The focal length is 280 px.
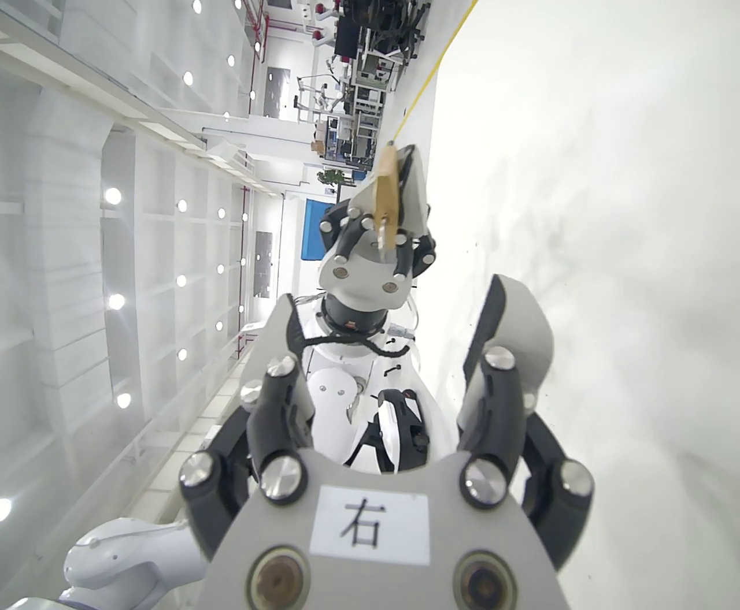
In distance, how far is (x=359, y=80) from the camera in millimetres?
3743

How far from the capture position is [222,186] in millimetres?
5193

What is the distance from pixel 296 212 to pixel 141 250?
2910 millimetres

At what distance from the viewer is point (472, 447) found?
2.68 inches

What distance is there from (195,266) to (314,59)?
172.62 inches

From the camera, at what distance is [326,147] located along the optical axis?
4.455m

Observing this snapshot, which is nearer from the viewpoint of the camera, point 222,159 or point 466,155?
point 466,155

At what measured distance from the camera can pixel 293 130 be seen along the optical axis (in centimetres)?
422.5

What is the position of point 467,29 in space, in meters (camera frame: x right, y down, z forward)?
(0.127, -0.370, 0.380)

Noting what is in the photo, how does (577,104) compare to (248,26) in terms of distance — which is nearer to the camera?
(577,104)

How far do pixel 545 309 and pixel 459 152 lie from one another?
276 millimetres

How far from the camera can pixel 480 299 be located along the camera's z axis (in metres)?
0.327

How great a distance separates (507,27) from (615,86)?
196mm

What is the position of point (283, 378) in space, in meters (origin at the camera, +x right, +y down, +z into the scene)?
(-0.029, 0.027, 0.084)

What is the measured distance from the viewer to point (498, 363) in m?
0.084

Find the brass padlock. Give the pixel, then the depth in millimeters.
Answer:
(386, 190), 135 millimeters

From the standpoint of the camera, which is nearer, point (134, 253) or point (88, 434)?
point (88, 434)

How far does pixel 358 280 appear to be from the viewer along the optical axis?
0.209 meters

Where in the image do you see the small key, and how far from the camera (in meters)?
(383, 234), 0.147 meters
